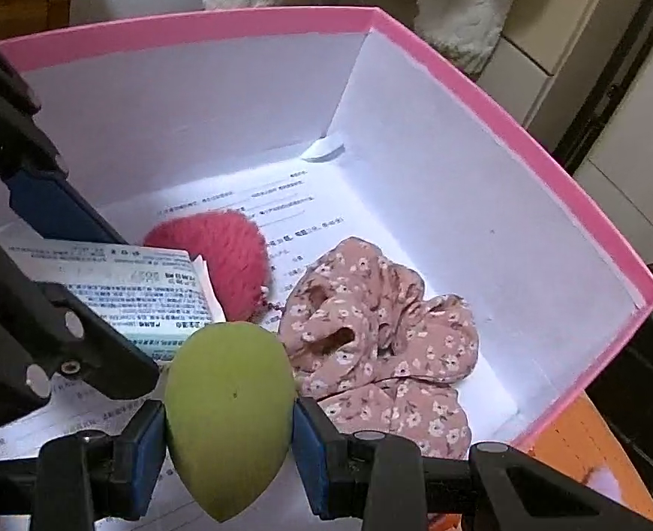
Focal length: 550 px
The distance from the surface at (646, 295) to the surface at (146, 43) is 233 millimeters.
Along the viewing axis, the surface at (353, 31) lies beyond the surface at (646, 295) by 76 millimeters.
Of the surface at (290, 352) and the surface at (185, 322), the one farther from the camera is the surface at (290, 352).
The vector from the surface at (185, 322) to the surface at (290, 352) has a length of 65 millimeters.
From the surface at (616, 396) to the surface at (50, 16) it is 1091 millimeters.
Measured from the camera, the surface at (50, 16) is 836 millimeters away.
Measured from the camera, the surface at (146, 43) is 213 millimeters away.
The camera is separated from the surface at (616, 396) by 699 millimeters.
